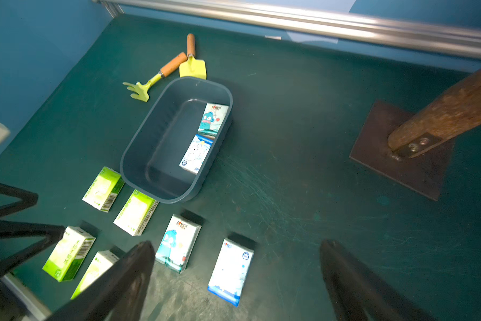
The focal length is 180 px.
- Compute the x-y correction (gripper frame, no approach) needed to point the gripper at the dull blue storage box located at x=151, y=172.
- 0.183 m to the left and 0.128 m down
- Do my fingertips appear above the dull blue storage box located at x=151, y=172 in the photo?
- no
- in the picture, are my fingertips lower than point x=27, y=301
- no
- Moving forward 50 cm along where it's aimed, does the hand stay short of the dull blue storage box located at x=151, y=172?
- no
